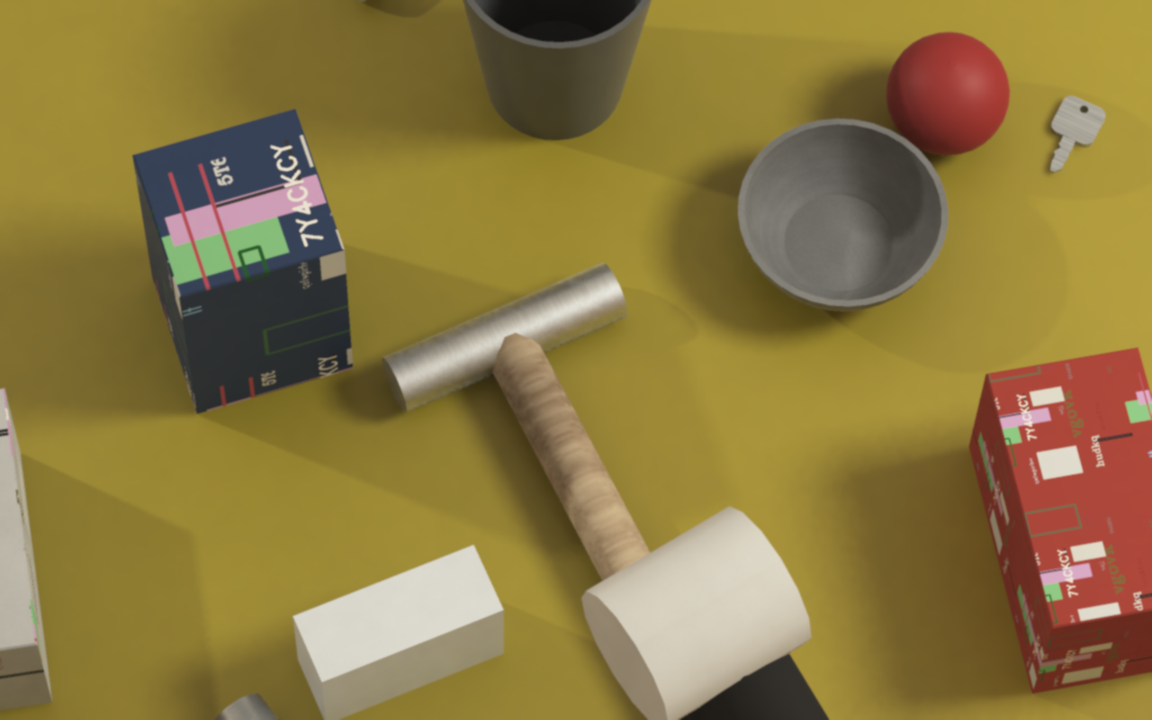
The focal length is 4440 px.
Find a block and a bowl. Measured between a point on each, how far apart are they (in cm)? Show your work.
Block: pixel (400, 634), depth ~ 190.0 cm
Bowl: pixel (842, 214), depth ~ 204.2 cm
Offset across the image ~ 27.0 cm
Depth offset = 204.2 - 190.0 = 14.2 cm
Distance = sqrt(offset across the image**2 + depth offset**2) = sqrt(27.0**2 + 14.2**2) = 30.5 cm
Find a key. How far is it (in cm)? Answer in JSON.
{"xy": [1075, 128], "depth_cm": 206.3}
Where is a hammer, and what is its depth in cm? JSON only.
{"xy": [535, 396], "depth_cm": 197.7}
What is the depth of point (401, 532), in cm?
197.6
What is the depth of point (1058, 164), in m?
2.055
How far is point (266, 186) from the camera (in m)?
1.911
